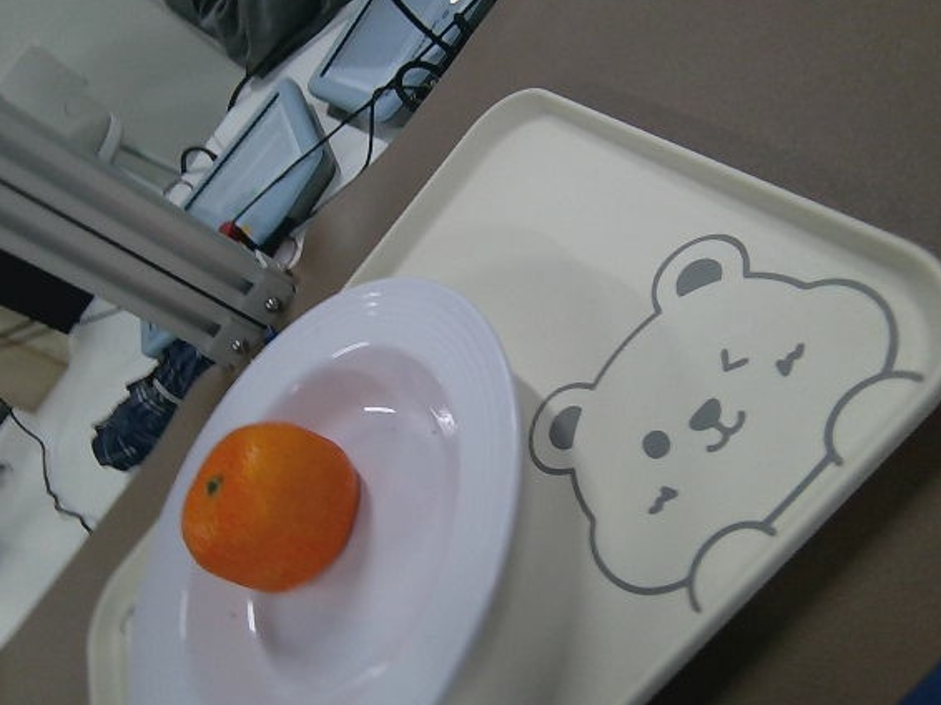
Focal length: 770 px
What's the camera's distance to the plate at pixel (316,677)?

0.303 m

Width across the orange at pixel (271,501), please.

0.067 m

